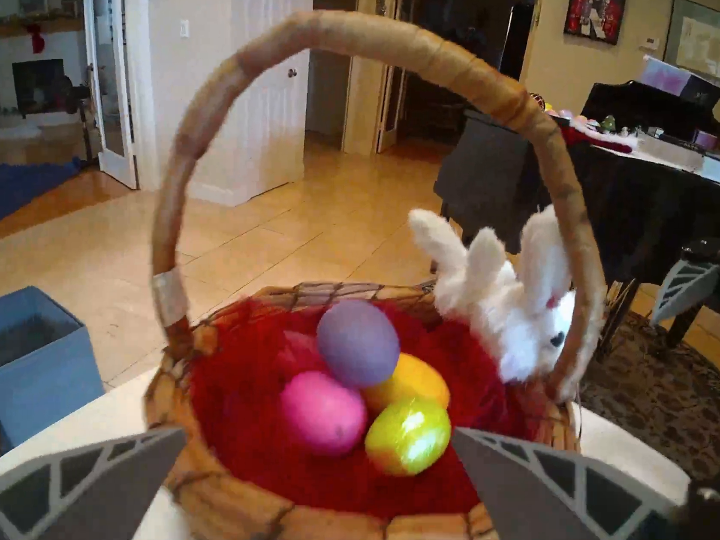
the pink egg @ (324, 412)_width = 4.4 cm.
the purple egg @ (359, 341)_width = 3.8 cm.
which nearer the pink egg @ (324, 412) vs the handle @ (355, 34) = The handle.
distance from the pink egg @ (324, 412) to the purple egg @ (359, 341) = 3.8 cm.
